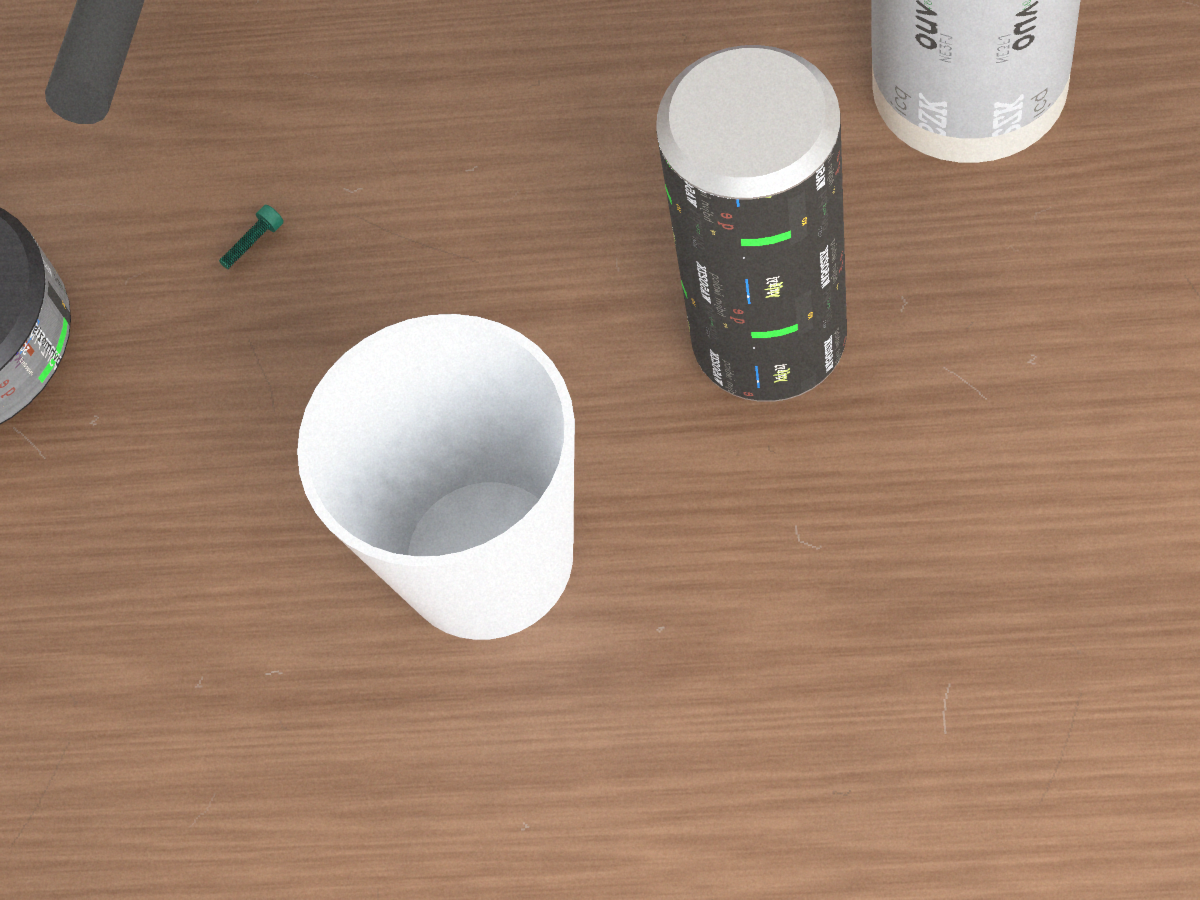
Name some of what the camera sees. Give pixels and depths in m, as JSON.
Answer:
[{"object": "bolt", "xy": [253, 234], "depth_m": 0.762}]

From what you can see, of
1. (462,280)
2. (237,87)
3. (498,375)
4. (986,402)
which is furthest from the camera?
(237,87)

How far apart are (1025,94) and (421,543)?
10.00 inches

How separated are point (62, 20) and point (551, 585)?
325 mm

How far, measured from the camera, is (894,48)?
28.02 inches

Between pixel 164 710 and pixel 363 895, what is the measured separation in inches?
3.70

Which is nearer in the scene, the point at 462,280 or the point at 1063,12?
the point at 1063,12

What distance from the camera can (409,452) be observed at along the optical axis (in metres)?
0.683

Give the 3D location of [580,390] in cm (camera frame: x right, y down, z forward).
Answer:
(-0.7, -2.0, 72.6)

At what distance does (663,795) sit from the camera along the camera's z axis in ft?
2.163

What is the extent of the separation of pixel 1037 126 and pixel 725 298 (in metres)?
0.157

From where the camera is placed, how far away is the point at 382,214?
0.767 meters

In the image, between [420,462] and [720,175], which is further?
[420,462]

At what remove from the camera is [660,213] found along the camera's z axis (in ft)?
2.472

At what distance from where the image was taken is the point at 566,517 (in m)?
0.643

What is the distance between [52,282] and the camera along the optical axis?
29.30 inches

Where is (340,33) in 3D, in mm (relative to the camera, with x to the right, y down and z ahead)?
(-99, -159, 806)

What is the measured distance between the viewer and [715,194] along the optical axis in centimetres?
60.1
